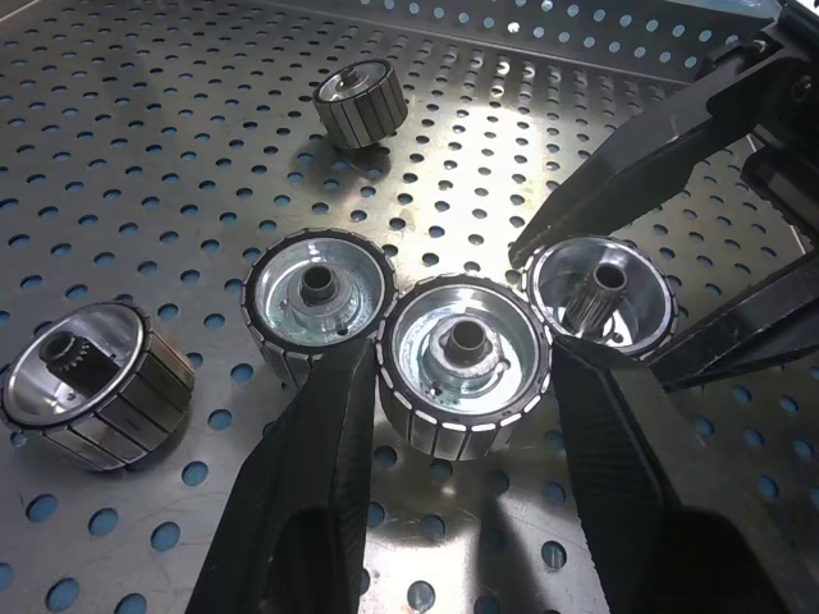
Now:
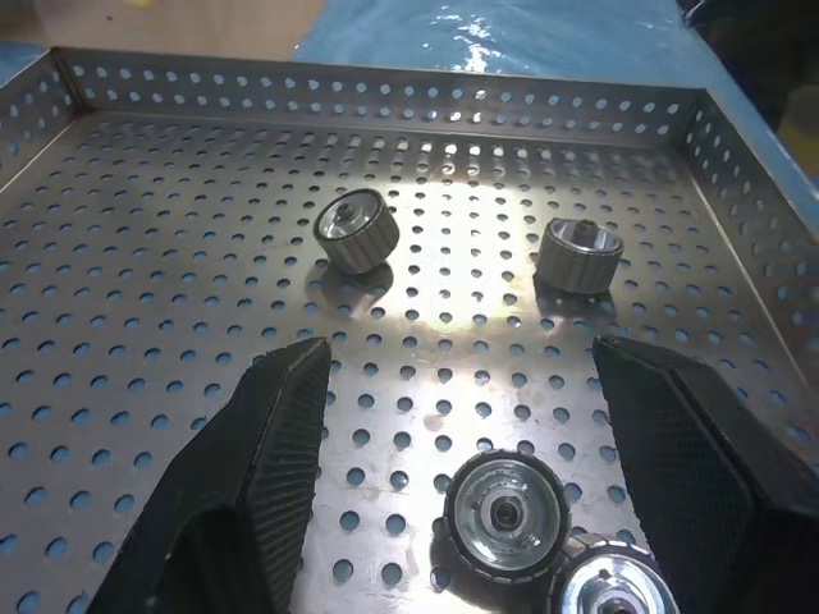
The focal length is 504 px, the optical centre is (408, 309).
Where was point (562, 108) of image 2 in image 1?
[607, 26]
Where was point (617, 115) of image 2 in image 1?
[668, 42]
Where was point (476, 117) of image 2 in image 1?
[511, 26]
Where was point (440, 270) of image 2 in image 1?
[445, 164]
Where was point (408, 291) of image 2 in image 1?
[406, 176]
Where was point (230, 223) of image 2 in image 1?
[227, 88]
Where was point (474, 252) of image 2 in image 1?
[485, 153]
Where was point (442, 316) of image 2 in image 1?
[437, 204]
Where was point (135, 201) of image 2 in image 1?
[130, 55]
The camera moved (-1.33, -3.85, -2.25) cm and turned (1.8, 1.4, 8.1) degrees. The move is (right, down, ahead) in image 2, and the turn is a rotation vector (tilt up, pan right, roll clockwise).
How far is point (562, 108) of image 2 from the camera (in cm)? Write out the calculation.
Same point in image 1: (607, 26)
Lens distortion: small
With the camera's turn undone = (607, 26) rotated by (-1.8, -1.4, -8.1) degrees = (550, 25)
Shift in y = 25 − 108 = -83 px
Pixels from centre = 25 − 309 = -284 px
Depth = (focal length × move down − pixels from centre × move ahead) ÷ shift = (504 × (-3.85) − (-284) × (-2.25)) ÷ (-83) = (-1940.4 − 639) ÷ (-83) = -2579.4 ÷ (-83) = 31.1 cm
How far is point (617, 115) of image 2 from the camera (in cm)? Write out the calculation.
Same point in image 1: (668, 42)
Lens distortion: small
With the camera's turn undone = (668, 42) rotated by (-1.8, -1.4, -8.1) degrees = (611, 33)
Shift in y = 33 − 115 = -82 px
Pixels from centre = 33 − 309 = -276 px
Depth = (focal length × move down − pixels from centre × move ahead) ÷ shift = (504 × (-3.85) − (-276) × (-2.25)) ÷ (-82) = (-1940.4 − 621) ÷ (-82) = -2561.4 ÷ (-82) = 31.2 cm
